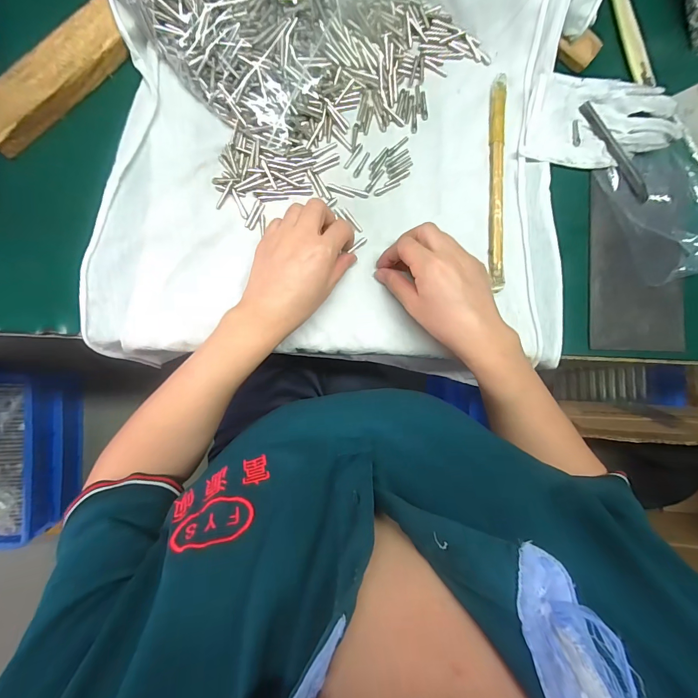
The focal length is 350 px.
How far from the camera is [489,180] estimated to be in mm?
378

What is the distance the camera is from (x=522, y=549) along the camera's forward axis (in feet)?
0.54

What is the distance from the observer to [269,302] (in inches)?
11.57

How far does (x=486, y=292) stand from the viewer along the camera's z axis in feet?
1.02

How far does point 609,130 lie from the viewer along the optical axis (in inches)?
15.21

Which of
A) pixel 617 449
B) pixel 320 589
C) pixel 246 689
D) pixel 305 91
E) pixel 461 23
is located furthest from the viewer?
pixel 617 449

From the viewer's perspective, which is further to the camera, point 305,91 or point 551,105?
point 551,105

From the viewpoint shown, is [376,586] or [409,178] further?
[409,178]

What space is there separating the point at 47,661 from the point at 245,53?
0.45m

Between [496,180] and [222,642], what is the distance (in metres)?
0.43

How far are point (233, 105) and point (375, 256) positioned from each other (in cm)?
19.5

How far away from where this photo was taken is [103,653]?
0.511ft

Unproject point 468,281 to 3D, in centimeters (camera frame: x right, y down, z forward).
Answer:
(10.1, -5.8, 30.5)

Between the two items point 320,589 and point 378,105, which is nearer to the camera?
point 320,589

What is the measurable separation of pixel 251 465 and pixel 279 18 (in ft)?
1.29

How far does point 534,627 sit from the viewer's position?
15.1cm

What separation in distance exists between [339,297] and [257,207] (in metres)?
0.12

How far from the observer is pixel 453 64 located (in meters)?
0.38

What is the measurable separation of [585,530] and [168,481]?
0.941 feet

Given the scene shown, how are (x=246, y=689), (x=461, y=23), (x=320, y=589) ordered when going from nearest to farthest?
(x=246, y=689)
(x=320, y=589)
(x=461, y=23)

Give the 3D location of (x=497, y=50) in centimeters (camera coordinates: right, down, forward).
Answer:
(15.5, -31.4, 37.7)

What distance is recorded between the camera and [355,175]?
0.36m

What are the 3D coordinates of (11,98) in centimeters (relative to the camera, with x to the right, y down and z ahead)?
(-29.8, -22.1, 30.1)
